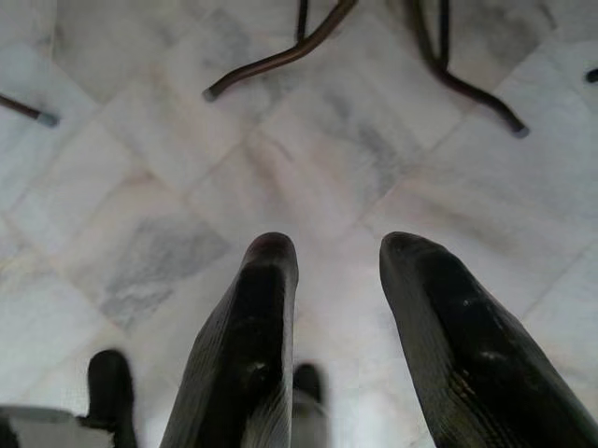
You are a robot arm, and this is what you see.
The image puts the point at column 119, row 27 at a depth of 867 mm.
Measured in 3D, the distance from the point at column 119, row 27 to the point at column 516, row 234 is 970 mm.
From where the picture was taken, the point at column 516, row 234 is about 694 mm away.
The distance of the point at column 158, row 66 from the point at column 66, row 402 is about 696 mm.
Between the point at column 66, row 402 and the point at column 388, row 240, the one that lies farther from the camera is the point at column 66, row 402.
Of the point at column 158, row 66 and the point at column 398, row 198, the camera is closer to the point at column 398, row 198.
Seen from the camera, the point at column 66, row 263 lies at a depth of 704 mm.
